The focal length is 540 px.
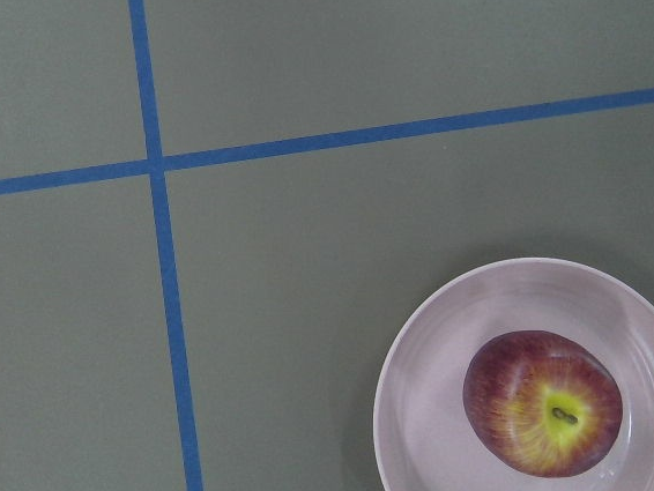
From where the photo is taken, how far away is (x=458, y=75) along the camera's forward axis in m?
0.373

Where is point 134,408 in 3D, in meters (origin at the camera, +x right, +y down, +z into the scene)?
(-0.126, 0.106, 0.350)

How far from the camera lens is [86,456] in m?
0.347

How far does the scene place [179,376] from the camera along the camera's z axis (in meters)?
0.353

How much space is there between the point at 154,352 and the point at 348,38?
252 millimetres

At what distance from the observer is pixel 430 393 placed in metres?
0.350

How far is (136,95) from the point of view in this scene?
0.368m

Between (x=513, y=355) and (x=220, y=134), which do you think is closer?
(x=513, y=355)

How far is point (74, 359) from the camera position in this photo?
352mm

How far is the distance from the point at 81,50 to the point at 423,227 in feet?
0.878

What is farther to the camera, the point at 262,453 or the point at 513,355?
the point at 262,453

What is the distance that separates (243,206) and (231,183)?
18 millimetres

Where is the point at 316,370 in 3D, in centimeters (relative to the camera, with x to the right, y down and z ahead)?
(-0.7, 8.2, 35.5)

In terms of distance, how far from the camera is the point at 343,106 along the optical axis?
1.214 feet

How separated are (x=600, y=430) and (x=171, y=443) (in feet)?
0.834

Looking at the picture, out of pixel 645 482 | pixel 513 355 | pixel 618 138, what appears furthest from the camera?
pixel 618 138

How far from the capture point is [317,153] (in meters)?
0.367

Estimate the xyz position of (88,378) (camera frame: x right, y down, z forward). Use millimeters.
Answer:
(-157, 87, 351)

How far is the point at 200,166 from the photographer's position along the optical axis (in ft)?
1.196

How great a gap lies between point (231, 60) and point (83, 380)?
23.8 centimetres

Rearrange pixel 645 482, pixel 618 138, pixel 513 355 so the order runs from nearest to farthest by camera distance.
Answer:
1. pixel 513 355
2. pixel 645 482
3. pixel 618 138

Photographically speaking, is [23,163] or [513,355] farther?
[23,163]

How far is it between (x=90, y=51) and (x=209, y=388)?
0.809 feet
